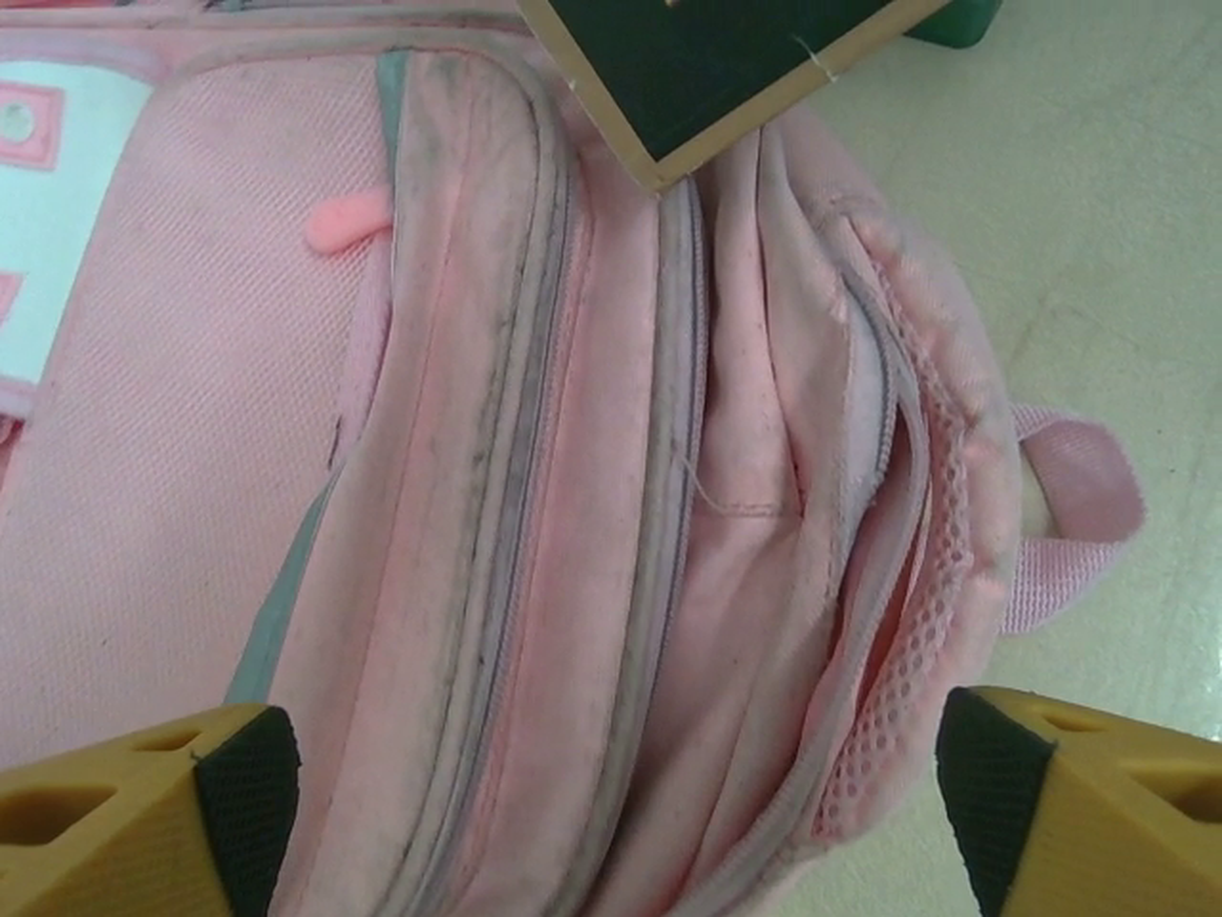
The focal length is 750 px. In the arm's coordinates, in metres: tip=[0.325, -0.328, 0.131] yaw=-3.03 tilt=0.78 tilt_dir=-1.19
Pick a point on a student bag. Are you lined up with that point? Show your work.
Student bag: pixel (575, 478)
Where the gripper would land if lowered vertically: (687, 708)
Error right in the image ≈ -0.020 m
Error up in the image ≈ 0.047 m
Image right, in the arm's axes = (cos(yaw), sin(yaw)) = (cos(-3.03), sin(-3.03)) = (-0.994, -0.111)
Image up, in the arm's axes = (-sin(yaw), cos(yaw)) = (0.111, -0.994)
Move = error right × image right + error up × image up = -0.020 × (-0.994, -0.111) + 0.047 × (0.111, -0.994) = (0.025, -0.044) m
Target = tip + move = (0.325, -0.328) + (0.025, -0.044) = (0.350, -0.372) m
Distance to move = √(0.025² + (-0.044)²) = 0.051 m
Lined up (within 0.02 m)? 0.051 ≥ 0.02, so no
